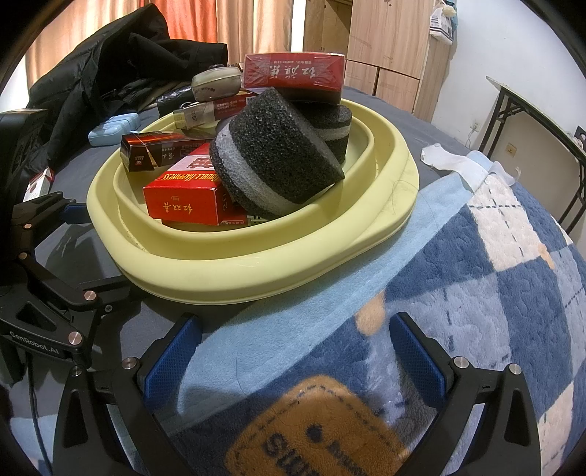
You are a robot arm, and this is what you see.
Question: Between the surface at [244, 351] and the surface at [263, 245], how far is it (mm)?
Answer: 48

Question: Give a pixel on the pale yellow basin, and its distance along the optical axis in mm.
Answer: [256, 264], 81 mm

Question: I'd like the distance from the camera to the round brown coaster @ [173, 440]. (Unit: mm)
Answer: not in frame

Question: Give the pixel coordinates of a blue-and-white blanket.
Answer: [476, 275]

